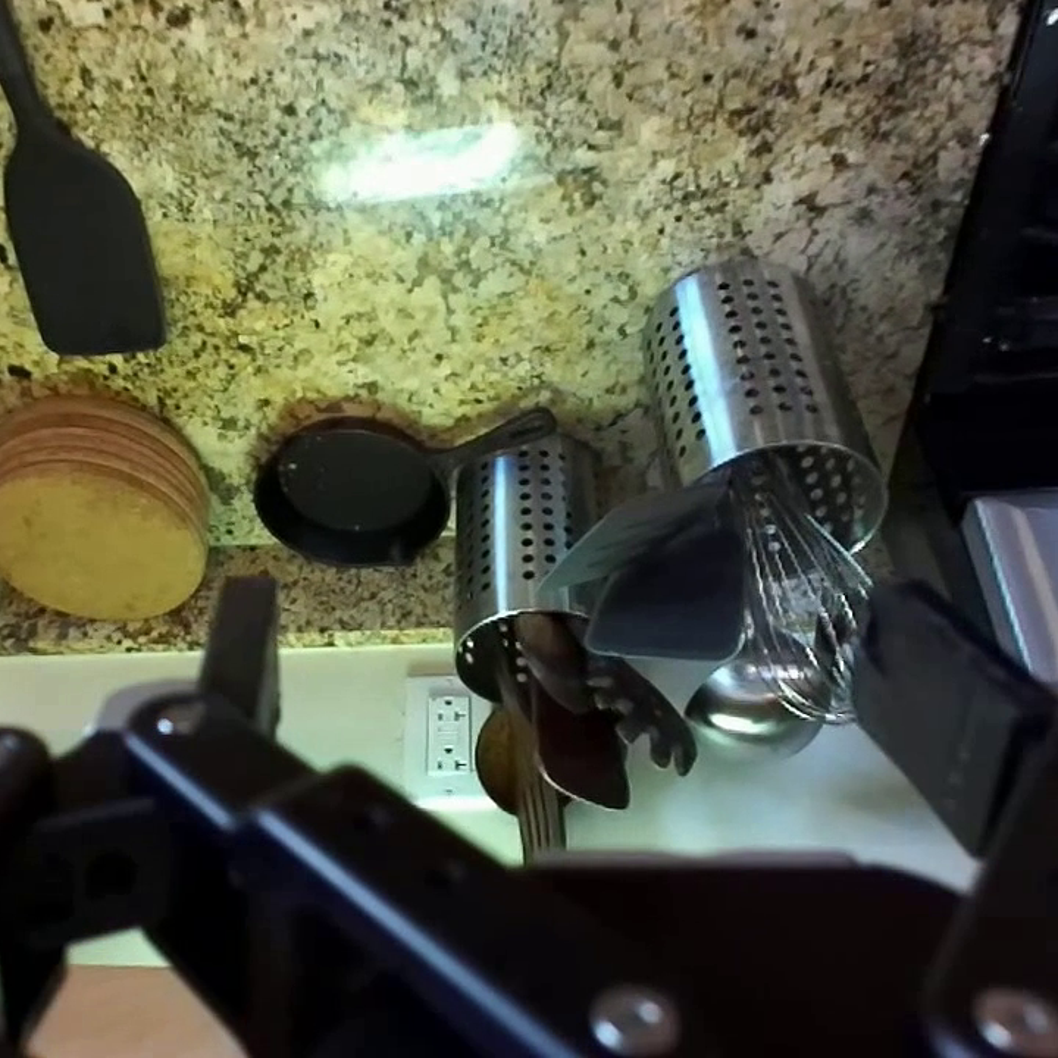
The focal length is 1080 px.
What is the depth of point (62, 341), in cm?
78.1
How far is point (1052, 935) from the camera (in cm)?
7.8
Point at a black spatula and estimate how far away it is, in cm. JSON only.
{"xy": [74, 210], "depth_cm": 72.3}
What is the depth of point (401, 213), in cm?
71.4
